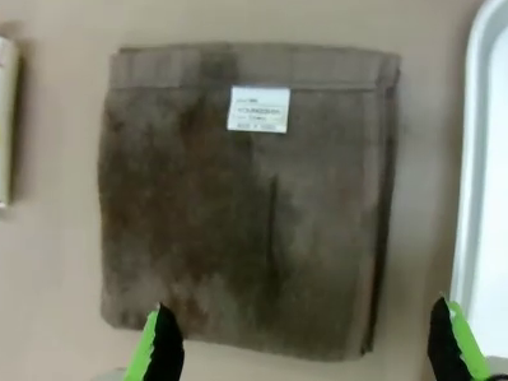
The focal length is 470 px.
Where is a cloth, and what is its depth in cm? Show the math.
Pixel: (250, 208)
Opposite edges: (235, 345), (253, 44)
Apparent span = sqrt((253 - 235)^2 + (345 - 44)^2) = 302 px
Real span ≈ 16.4 cm
Distance = focal length * real span / apparent span = 470 * 16.4 / 302 = 25.5 cm
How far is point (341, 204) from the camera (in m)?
0.236
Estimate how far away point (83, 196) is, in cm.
27.3
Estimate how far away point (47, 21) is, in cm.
27.6
